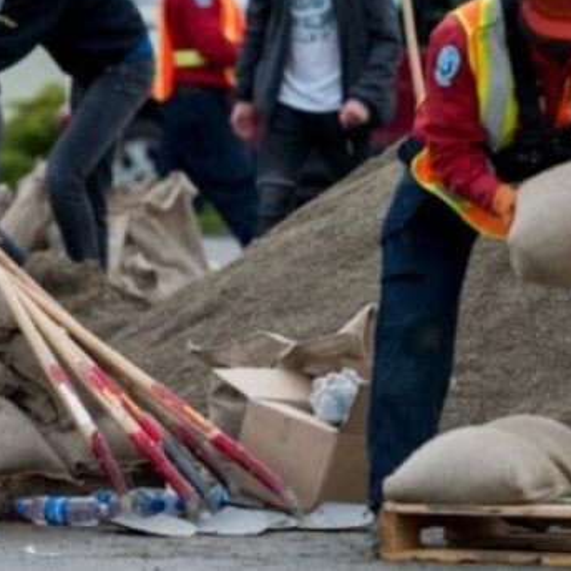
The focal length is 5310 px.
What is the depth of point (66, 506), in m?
14.025
